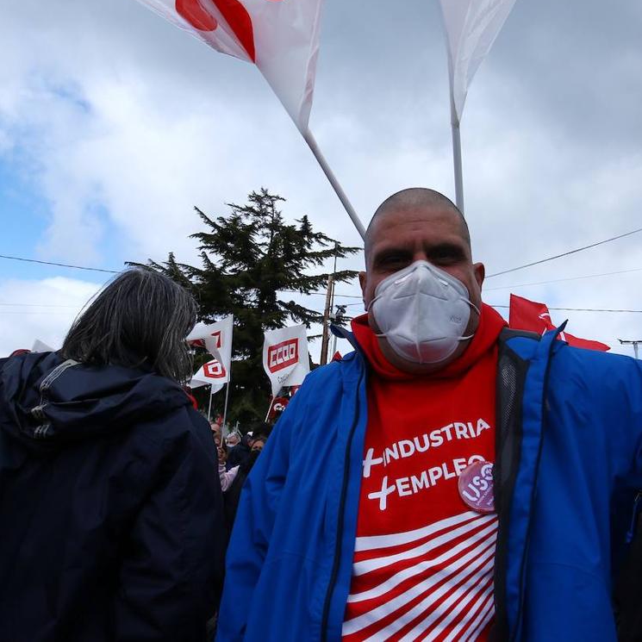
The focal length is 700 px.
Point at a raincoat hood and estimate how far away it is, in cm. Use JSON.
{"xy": [81, 395], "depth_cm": 100.6}
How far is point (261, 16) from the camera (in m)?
1.679
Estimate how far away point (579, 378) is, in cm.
88.9
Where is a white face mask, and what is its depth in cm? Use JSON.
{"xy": [422, 313], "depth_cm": 101.0}
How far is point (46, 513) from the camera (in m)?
0.975
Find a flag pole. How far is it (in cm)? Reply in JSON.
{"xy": [457, 154], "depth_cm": 151.1}
